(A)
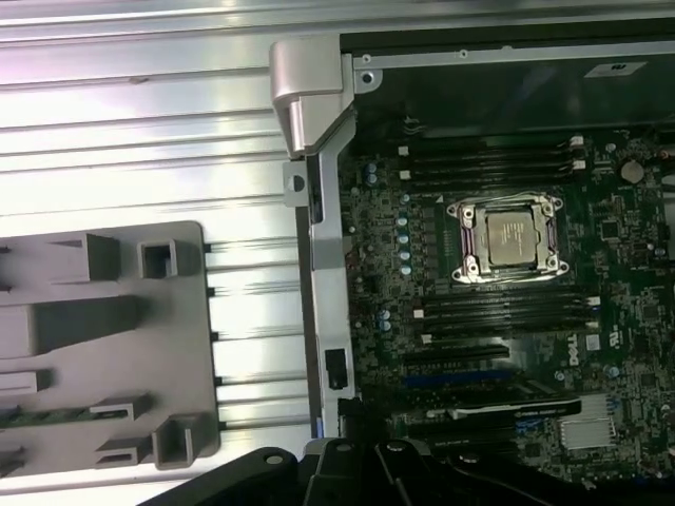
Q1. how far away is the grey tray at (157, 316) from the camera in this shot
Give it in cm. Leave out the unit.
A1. 36.4

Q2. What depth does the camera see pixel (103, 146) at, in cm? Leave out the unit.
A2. 37.5

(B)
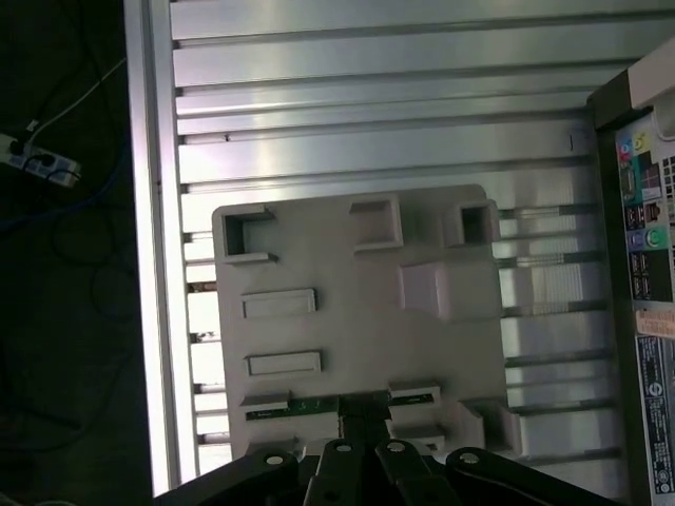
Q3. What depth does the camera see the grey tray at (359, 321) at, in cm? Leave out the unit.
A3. 32.4

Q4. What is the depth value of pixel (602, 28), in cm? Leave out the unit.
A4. 34.3

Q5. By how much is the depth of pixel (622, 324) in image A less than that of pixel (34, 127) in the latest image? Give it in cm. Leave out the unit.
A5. 79.3

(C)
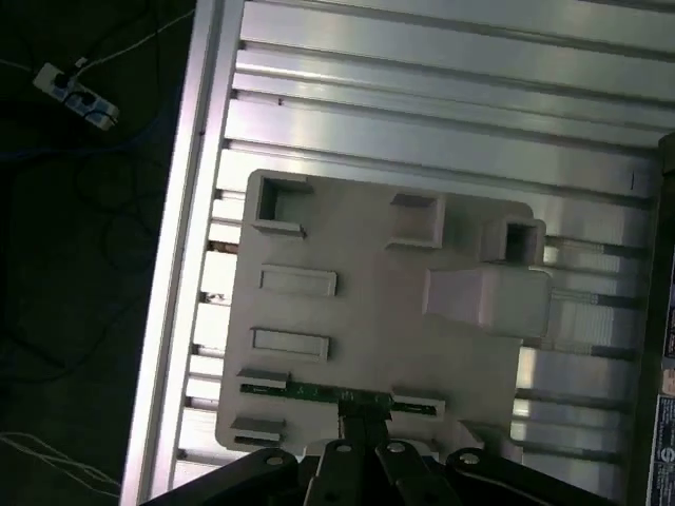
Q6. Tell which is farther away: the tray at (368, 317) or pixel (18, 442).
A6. pixel (18, 442)

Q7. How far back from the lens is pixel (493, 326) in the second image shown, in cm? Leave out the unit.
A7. 32.9

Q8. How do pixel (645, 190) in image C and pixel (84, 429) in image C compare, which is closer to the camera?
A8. pixel (645, 190) in image C

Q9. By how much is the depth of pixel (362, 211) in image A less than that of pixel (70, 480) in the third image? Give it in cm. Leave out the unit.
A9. 76.9

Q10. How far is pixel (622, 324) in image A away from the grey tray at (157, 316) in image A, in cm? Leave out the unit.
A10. 40.5

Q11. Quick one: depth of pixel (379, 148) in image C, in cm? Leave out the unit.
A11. 32.2

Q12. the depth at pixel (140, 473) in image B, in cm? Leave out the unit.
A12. 113.1

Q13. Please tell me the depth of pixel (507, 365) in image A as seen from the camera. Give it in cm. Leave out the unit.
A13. 35.6

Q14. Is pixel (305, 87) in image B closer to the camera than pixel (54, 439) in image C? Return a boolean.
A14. True

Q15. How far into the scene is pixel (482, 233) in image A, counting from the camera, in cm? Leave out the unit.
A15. 35.4

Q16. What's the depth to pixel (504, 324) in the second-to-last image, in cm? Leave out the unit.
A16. 33.3

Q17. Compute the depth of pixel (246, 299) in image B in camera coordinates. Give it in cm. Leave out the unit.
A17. 31.3

